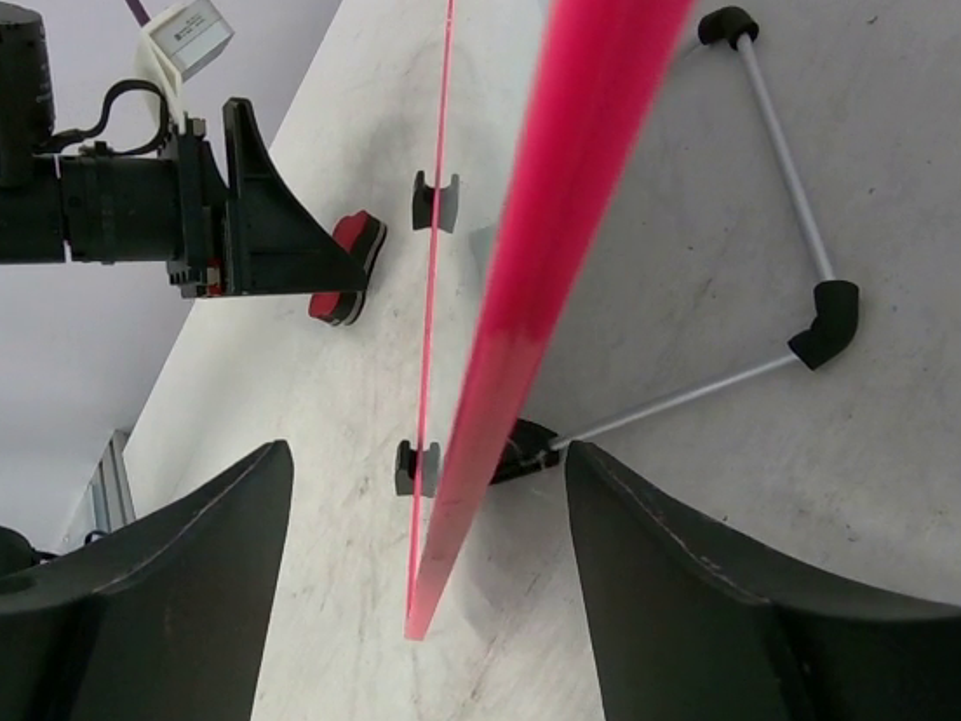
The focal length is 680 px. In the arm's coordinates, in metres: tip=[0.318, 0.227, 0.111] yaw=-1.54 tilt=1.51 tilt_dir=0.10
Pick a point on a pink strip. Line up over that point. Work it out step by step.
Pink strip: pixel (537, 251)
Going straight down, the gripper lands at: (676, 561)
Error right in the image: about 0.079 m (measured parallel to the ground, though from here the point appears left of the landing spot)
Error up in the image: about -0.032 m (measured parallel to the ground, though from here the point appears above the landing spot)
Image right, in the arm's axes = (cos(yaw), sin(yaw)) = (cos(-1.54), sin(-1.54)) = (0.031, -1.000)
Image up, in the arm's axes = (-sin(yaw), cos(yaw)) = (1.000, 0.031)
Move = error right * image right + error up * image up = 0.079 * (0.031, -1.000) + (-0.032) * (1.000, 0.031) = (-0.030, -0.080) m
Goal = tip + move = (0.318, 0.227) + (-0.030, -0.080) = (0.288, 0.147) m
Length of the move = sqrt((-0.030)^2 + (-0.080)^2) = 0.085 m
Lined up before the move (within 0.02 m)? 0.085 >= 0.02, so no
